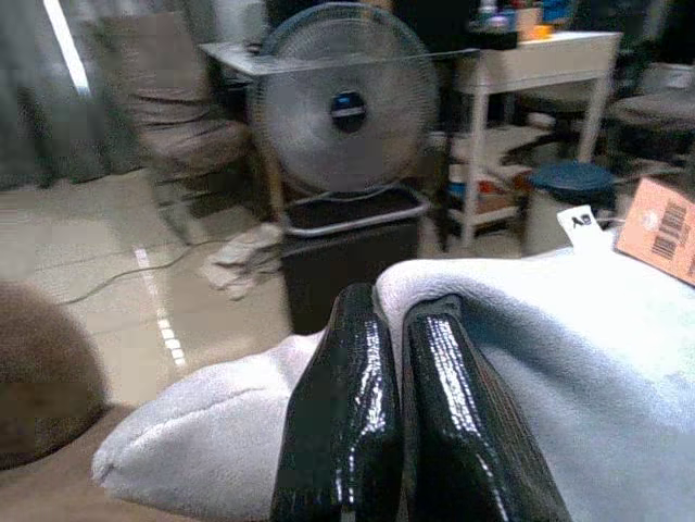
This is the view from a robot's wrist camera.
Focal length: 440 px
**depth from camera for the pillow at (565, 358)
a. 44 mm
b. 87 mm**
b.

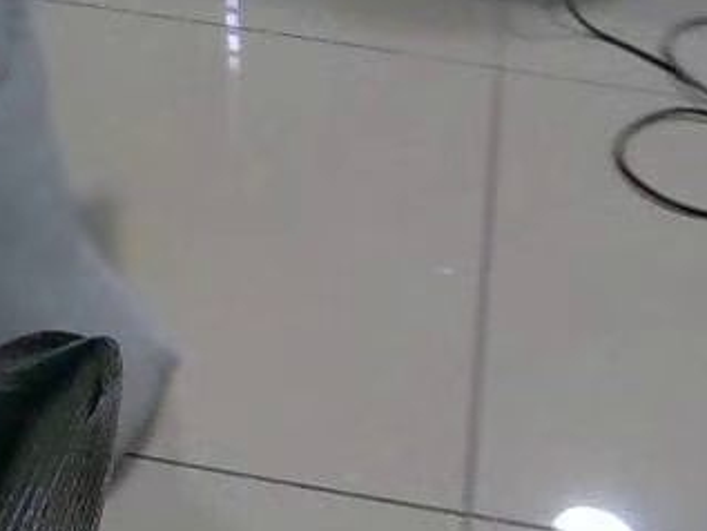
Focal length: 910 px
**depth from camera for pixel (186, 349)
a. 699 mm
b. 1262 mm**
a.

